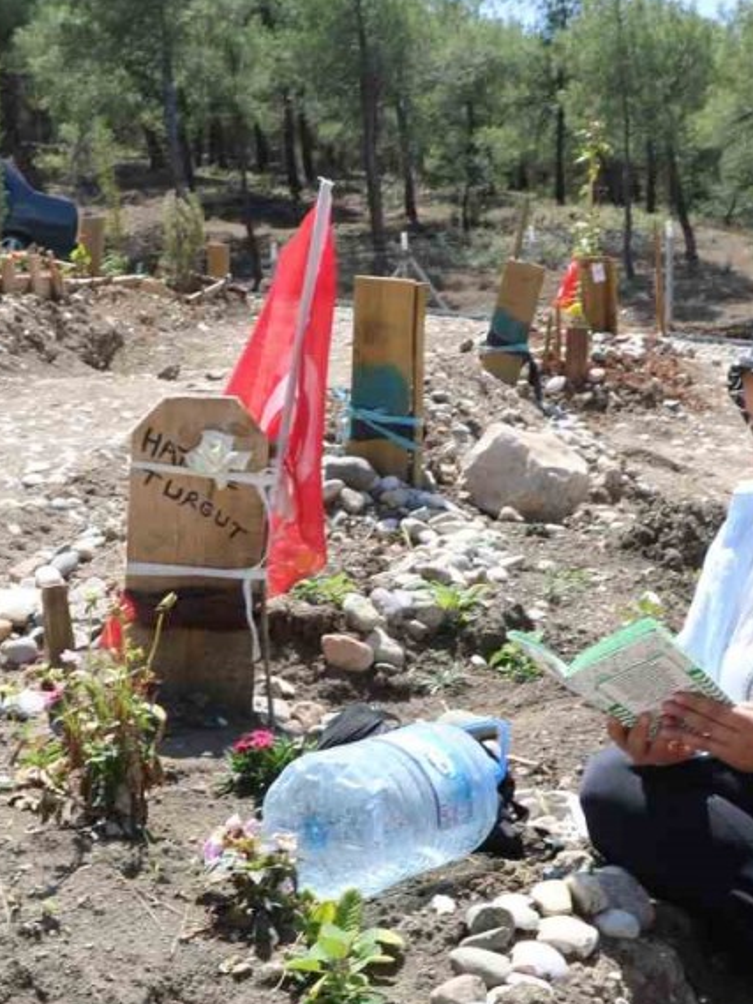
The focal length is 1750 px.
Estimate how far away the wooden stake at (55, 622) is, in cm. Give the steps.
Endpoints: (52, 580), (60, 664)
True size ≈ 20.6 cm
Apparent size = √((60 - 52)² + (664 - 580)²) = 84 px
Depth = focal length · true size / apparent size = 1750 · 20.6 / 84 = 429.2 cm
